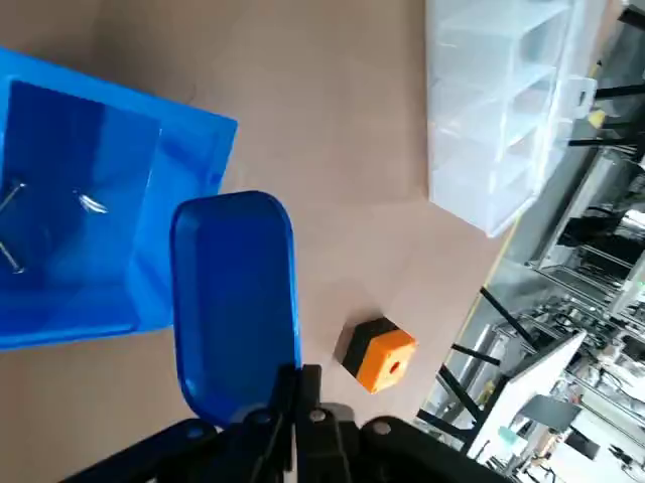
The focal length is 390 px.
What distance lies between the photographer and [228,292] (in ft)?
0.541

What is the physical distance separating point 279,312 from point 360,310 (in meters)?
0.403

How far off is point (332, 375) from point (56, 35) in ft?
1.676

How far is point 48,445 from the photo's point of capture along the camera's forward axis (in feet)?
1.084

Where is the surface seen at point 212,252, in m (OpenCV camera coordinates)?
(-0.048, 0.004, 0.166)

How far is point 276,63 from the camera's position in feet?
1.000

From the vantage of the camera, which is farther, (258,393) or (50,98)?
(50,98)

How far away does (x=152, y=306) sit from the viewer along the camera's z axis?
0.278 m

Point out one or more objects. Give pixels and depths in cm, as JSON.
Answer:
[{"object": "small tray", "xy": [237, 303], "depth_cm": 16.4}]

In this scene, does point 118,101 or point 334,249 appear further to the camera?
point 334,249

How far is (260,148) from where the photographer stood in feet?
1.084

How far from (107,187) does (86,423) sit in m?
0.223

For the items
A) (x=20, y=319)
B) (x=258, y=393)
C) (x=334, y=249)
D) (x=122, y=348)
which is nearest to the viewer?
(x=258, y=393)

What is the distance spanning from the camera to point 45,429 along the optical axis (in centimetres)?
32.1

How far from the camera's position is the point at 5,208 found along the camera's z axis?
233 millimetres

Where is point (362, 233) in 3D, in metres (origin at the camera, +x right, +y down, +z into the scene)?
(0.046, -0.011, 0.473)

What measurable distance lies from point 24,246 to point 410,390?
0.757 m

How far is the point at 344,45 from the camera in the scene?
0.336 m
